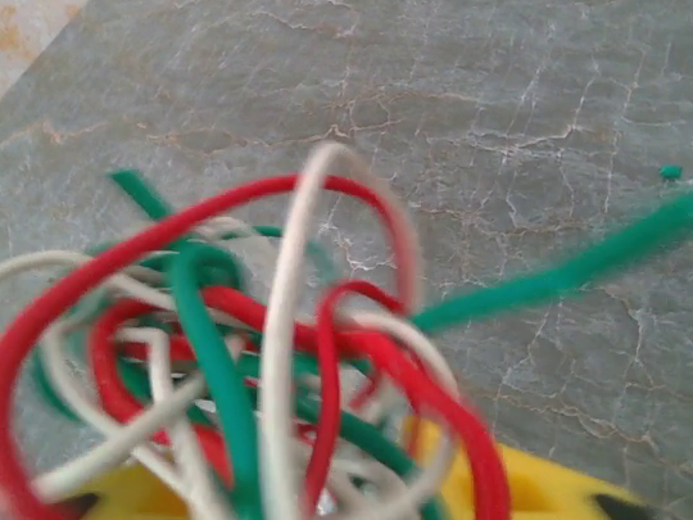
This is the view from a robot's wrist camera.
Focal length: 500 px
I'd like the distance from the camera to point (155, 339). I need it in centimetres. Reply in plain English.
I'd say 7.7 centimetres.
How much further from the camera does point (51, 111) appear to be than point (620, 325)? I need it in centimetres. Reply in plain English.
Point (51, 111) is 28.8 centimetres farther back.
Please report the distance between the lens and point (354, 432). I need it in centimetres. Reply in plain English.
Close to 7.5 centimetres.
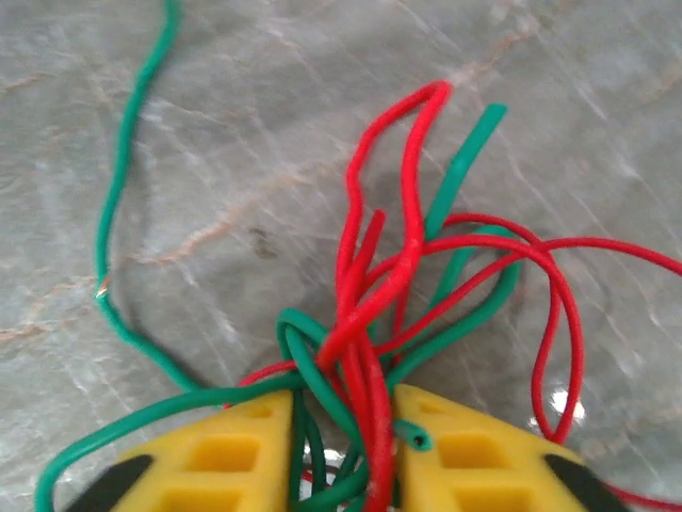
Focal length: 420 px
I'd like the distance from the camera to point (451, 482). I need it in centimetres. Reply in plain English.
I'd say 5.7 centimetres.
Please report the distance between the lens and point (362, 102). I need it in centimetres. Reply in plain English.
Close to 9.3 centimetres.
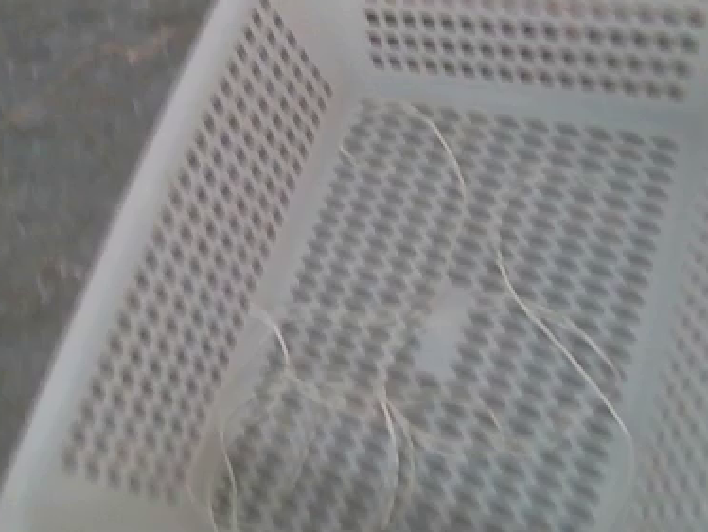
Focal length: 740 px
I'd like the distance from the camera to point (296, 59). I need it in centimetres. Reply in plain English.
I'd say 39.7 centimetres.
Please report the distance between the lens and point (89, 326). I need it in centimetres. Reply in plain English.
Close to 30.1 centimetres.
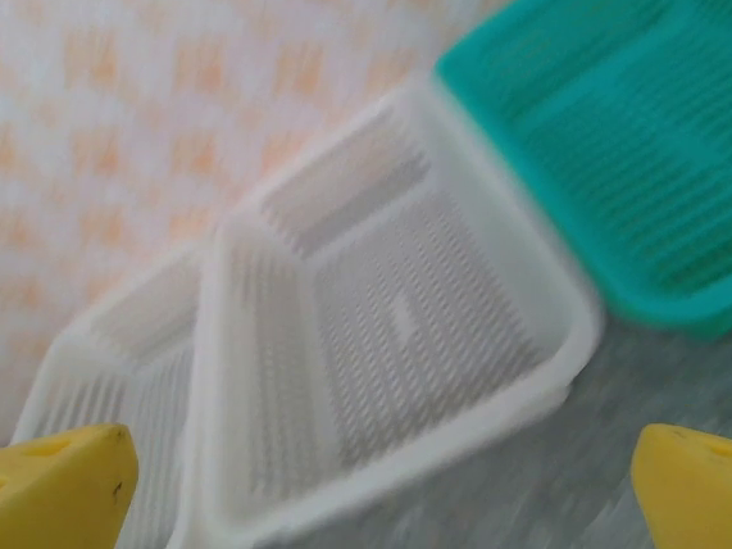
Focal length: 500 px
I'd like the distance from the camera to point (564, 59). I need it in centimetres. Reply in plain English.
I'd say 47.0 centimetres.
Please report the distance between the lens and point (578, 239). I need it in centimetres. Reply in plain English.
Close to 26.1 centimetres.
